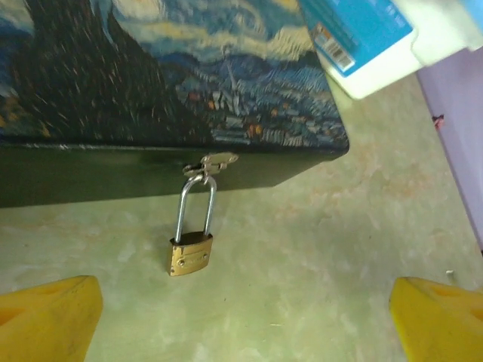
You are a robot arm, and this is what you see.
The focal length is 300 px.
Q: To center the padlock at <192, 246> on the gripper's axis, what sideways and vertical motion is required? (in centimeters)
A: 3.5 centimeters to the left, 5.9 centimeters down
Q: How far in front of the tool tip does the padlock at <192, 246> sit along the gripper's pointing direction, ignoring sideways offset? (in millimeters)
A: 78 millimeters
